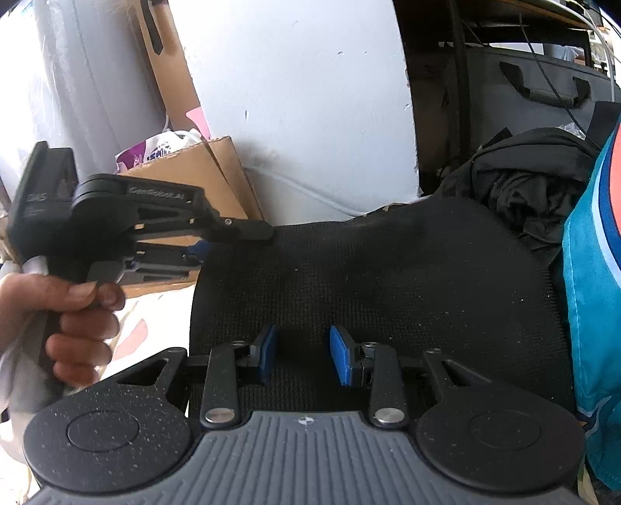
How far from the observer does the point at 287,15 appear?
222 millimetres

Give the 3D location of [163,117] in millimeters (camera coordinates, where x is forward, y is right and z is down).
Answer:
(609, -369, -374)

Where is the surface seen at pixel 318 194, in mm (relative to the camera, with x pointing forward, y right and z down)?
(355, 14, -86)

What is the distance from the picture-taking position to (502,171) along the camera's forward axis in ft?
0.751

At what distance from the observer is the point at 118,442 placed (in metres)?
0.042

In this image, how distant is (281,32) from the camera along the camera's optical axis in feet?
0.772

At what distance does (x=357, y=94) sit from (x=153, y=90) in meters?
0.592

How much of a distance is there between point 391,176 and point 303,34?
19.9cm

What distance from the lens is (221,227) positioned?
19.8cm

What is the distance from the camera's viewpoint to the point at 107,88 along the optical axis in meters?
0.435

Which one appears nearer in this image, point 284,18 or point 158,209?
point 158,209

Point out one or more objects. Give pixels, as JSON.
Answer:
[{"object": "black knit garment", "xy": [388, 280]}, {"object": "orange emblem", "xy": [616, 184]}]

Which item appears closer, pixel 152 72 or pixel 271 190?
pixel 271 190

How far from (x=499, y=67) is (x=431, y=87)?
16.2 centimetres

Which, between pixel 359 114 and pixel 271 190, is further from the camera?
pixel 271 190

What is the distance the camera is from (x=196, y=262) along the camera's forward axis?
0.220m

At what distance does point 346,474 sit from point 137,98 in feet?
2.535

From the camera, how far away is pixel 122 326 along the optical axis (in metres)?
0.396
